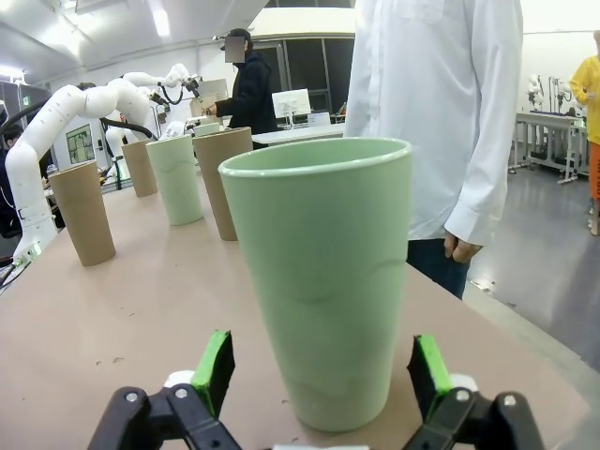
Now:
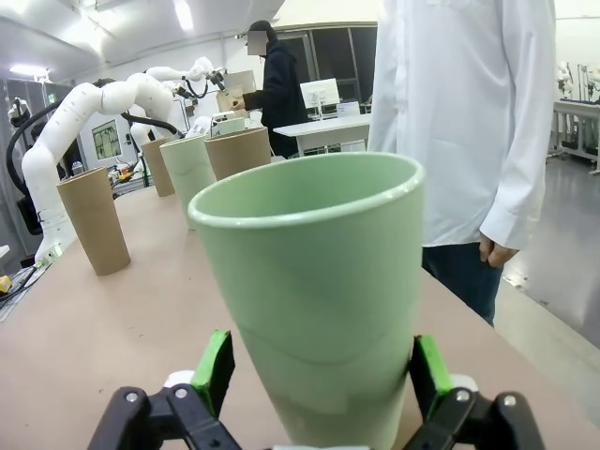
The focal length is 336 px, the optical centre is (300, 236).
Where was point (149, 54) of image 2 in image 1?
[124, 60]
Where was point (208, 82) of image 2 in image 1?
[183, 88]
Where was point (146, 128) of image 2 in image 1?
[121, 133]
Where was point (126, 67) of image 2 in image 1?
[102, 72]
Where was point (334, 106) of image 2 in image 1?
[305, 116]
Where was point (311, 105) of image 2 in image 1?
[282, 115]
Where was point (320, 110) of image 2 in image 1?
[291, 119]
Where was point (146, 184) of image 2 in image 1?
[119, 188]
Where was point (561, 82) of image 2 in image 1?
[531, 94]
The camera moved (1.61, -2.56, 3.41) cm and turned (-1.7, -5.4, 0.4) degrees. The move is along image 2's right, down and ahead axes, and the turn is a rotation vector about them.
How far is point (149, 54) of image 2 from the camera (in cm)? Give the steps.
Match in image 1: (124, 60)
Lens distortion: too large to triangulate
Depth by eye ~ 523.7 cm
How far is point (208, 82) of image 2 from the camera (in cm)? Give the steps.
Match in image 1: (183, 88)
Lens distortion: too large to triangulate
Depth by eye ~ 222.6 cm
